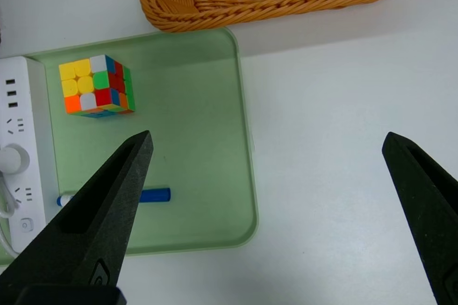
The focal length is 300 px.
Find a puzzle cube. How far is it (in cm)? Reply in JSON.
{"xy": [95, 78], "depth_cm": 32.8}
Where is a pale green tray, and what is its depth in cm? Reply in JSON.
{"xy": [184, 64], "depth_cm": 37.6}
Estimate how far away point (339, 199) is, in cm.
36.0
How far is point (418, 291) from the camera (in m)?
0.350
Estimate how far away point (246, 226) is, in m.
0.371
